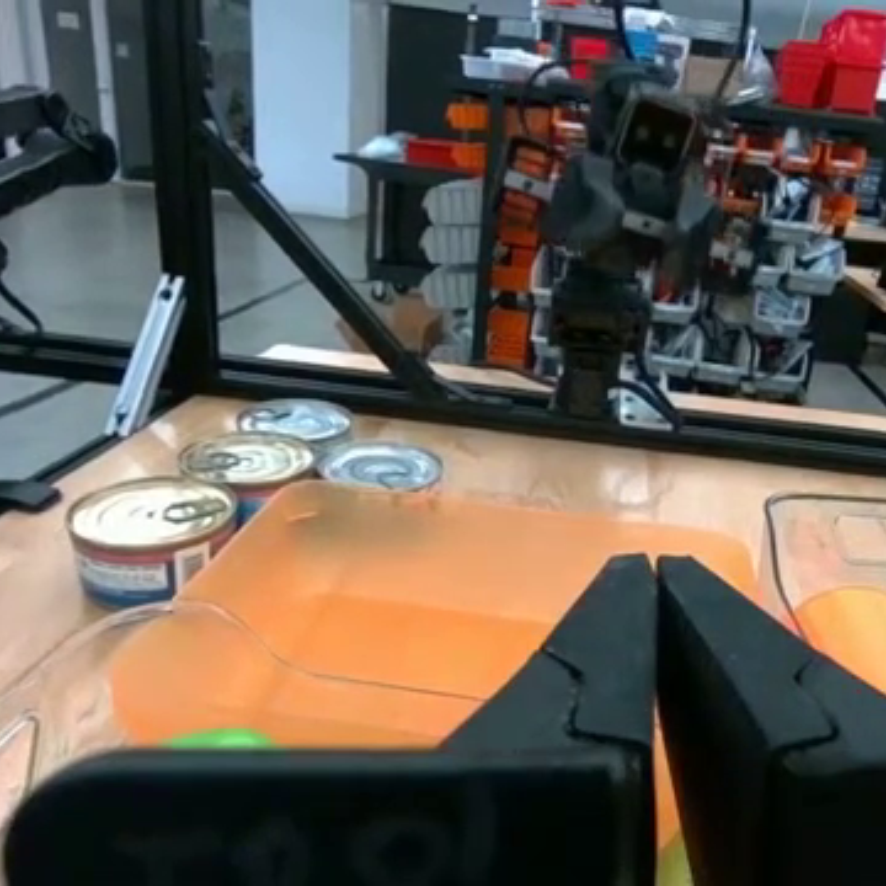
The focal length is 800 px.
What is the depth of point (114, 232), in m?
3.46
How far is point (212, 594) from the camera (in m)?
0.35
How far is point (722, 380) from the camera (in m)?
2.39
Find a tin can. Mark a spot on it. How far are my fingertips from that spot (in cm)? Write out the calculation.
Where the fingertips would meet: pixel (637, 582), depth ≈ 10.9 cm
Tin can: pixel (311, 419), depth ≈ 60.5 cm
Ahead = object depth - fingertip depth = 60.5 - 10.9 = 49.6 cm
Right of the fingertips ≈ -19.9 cm
Down from the fingertips ≈ -3.9 cm
Straight-line distance = sqrt(ahead^2 + right^2 + down^2) = sqrt(49.6^2 + (-19.9)^2 + (-3.9)^2) = 53.6 cm
